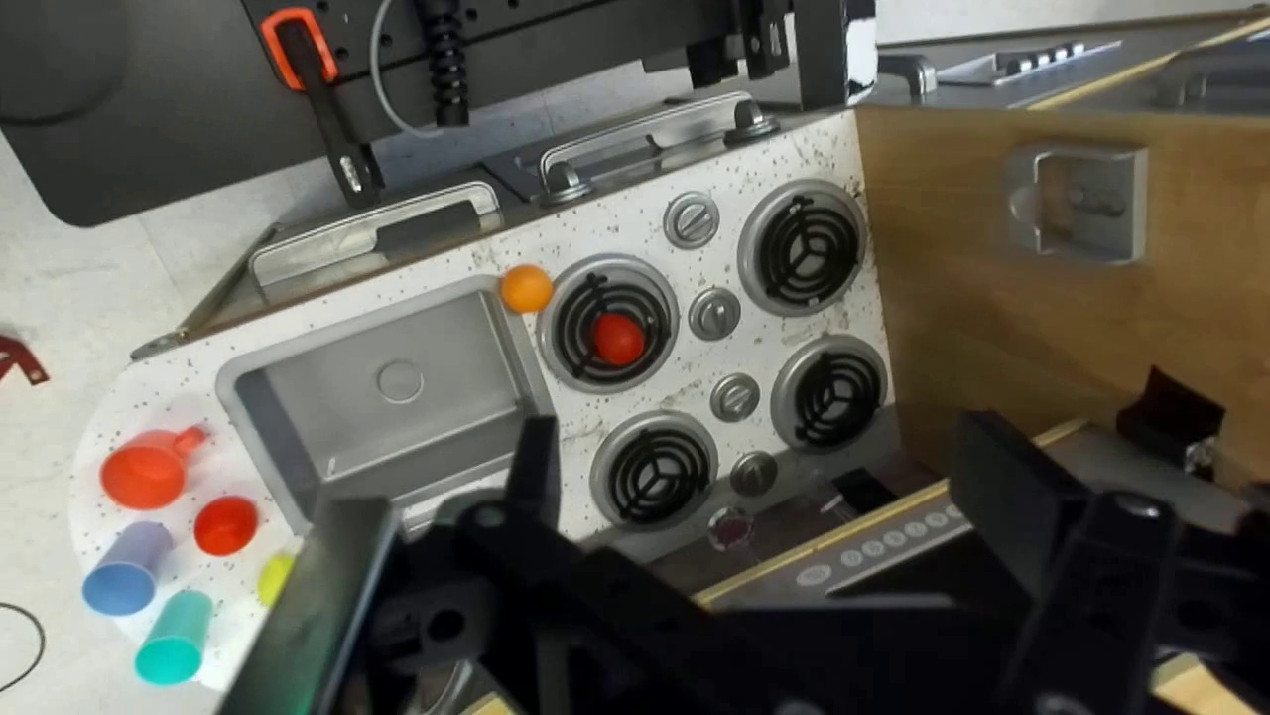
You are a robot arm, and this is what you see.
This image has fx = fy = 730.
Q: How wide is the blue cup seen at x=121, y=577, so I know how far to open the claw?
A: Looks like 4.6 cm.
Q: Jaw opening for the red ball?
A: It measures about 4.3 cm.
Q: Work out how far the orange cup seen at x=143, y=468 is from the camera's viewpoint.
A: 54.6 cm or so.
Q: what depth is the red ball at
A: 62.8 cm, roughly.
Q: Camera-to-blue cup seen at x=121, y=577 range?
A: Approximately 54.2 cm.
